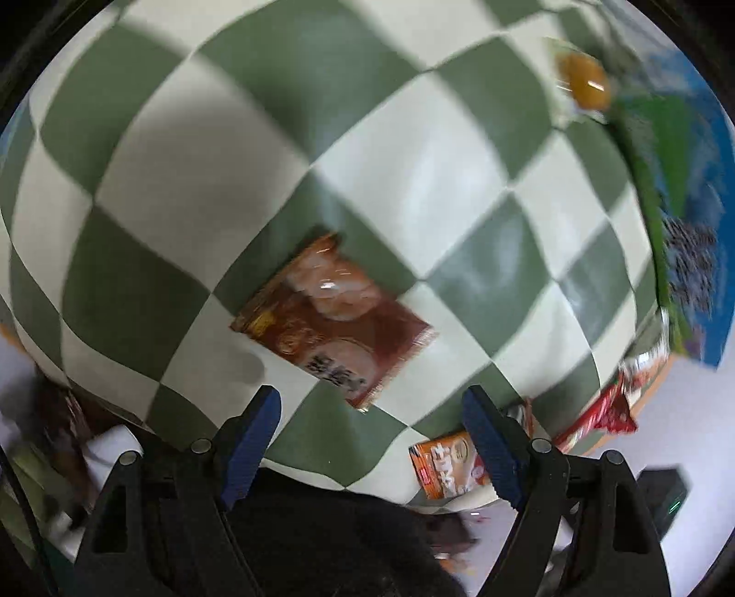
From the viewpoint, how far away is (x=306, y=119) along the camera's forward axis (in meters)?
0.099

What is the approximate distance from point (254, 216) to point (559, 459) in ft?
0.490

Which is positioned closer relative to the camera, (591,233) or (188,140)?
(188,140)

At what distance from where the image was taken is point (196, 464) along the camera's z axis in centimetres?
6.2

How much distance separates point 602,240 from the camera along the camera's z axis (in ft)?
0.471

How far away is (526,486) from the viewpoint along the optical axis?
0.060 meters

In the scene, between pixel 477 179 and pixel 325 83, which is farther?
pixel 477 179

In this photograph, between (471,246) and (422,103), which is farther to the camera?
(471,246)

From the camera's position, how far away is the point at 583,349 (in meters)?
0.182

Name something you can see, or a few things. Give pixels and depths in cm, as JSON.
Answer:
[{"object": "brown snack packet", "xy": [333, 319], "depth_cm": 13.8}]

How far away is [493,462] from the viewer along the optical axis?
0.262 ft

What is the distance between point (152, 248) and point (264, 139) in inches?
2.97

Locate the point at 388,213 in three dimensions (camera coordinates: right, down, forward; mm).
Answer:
(9, -44, 123)

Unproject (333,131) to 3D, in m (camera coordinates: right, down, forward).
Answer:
(-0.015, -0.077, 0.103)

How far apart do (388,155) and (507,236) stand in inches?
3.08

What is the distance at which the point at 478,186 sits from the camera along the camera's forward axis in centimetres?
12.1

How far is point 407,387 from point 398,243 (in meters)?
0.089

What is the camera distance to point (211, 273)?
121 mm
